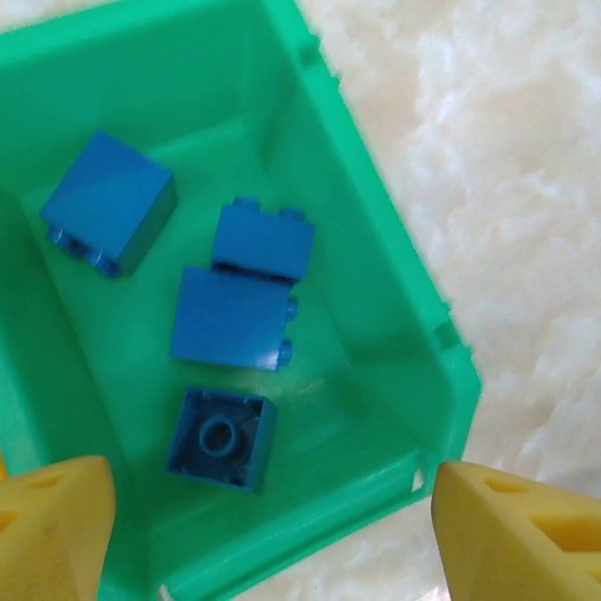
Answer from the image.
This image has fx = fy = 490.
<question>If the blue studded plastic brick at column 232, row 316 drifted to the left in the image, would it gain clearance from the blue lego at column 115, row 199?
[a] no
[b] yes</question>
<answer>[a]</answer>
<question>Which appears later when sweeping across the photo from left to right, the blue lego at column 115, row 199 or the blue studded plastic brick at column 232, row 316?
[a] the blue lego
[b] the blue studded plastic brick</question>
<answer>[b]</answer>
